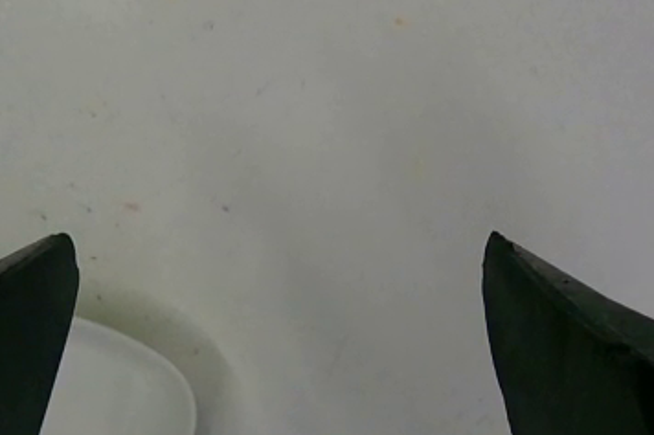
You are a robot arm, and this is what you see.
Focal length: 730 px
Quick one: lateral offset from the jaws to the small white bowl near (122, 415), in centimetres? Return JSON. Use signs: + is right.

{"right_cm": -7.5}

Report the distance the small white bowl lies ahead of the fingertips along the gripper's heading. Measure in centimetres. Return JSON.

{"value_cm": 3.8}

